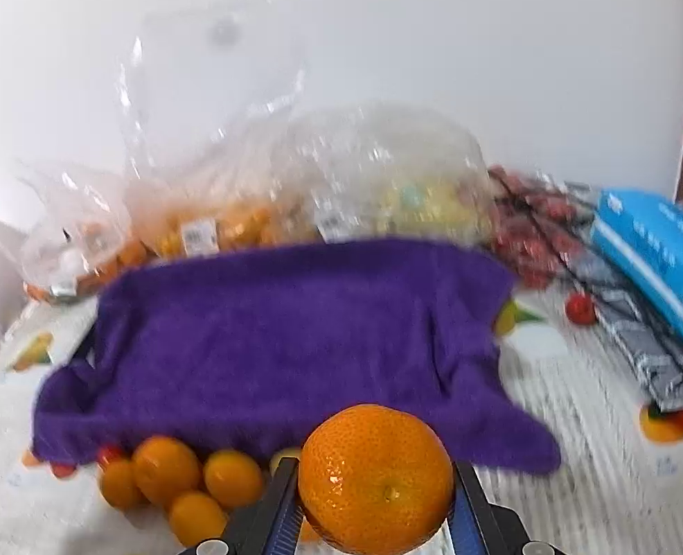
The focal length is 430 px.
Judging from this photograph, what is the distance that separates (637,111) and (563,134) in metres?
0.120

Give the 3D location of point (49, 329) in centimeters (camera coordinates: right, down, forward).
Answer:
(-36.0, 4.4, 43.4)

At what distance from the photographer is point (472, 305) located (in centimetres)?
32.2

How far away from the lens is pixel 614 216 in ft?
1.081

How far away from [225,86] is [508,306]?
0.308 meters

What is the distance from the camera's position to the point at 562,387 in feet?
0.848

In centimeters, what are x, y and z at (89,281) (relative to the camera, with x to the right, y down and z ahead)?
(-31.0, -0.9, 46.1)

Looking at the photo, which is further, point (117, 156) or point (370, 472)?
point (117, 156)

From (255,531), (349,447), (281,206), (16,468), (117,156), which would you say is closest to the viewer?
(255,531)

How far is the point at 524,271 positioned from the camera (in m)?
0.352

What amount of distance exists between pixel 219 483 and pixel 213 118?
28.2cm

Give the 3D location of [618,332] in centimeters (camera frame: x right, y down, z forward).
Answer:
(21.0, 3.3, 27.5)

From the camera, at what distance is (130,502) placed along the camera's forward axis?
0.219 m

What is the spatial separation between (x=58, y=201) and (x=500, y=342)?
0.462 metres

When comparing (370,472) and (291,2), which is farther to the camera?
(291,2)

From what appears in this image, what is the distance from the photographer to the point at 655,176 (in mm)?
485

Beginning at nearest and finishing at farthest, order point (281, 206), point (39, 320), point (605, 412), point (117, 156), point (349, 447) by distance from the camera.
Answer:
point (349, 447)
point (605, 412)
point (281, 206)
point (39, 320)
point (117, 156)

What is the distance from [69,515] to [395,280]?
0.332 m

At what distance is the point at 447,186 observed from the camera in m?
0.346

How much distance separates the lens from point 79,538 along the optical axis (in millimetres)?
210

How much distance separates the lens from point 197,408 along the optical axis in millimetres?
290

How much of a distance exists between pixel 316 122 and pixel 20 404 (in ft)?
1.275

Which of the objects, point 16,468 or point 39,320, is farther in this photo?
point 39,320
